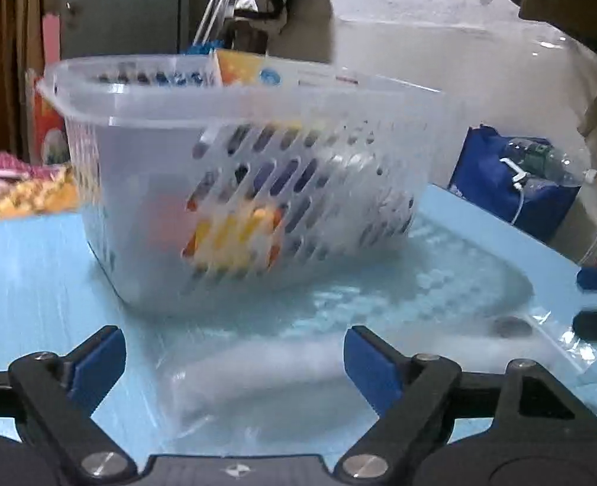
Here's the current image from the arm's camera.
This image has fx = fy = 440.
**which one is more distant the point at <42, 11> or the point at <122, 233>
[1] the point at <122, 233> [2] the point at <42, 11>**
2

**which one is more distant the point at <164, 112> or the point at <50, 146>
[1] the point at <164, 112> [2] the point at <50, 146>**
2

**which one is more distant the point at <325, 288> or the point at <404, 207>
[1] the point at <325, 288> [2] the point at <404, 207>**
2

